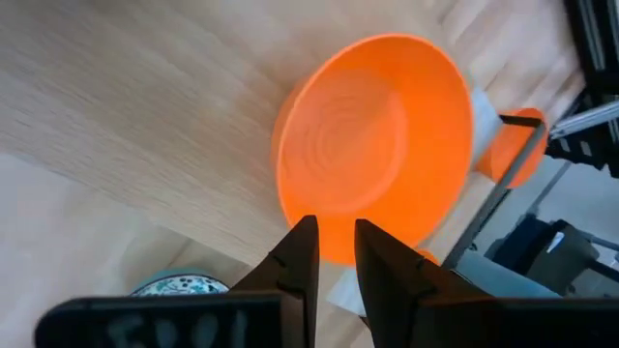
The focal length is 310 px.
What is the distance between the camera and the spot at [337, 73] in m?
0.164
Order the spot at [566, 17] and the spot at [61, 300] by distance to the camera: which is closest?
spot at [61, 300]
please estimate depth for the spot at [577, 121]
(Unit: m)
0.514
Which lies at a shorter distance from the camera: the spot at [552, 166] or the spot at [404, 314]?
spot at [404, 314]
